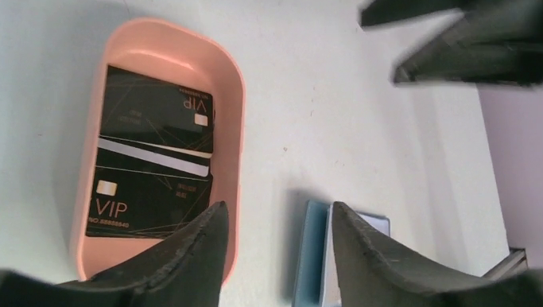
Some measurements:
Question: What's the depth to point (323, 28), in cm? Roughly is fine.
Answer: 41cm from the camera.

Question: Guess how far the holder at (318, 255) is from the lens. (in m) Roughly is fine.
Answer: Around 0.32m.

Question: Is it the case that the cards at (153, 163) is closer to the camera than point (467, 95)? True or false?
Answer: true

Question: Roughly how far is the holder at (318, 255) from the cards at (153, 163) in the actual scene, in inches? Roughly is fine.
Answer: Around 7in.

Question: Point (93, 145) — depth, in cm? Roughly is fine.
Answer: Depth: 20cm.

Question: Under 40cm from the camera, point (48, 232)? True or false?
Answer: true

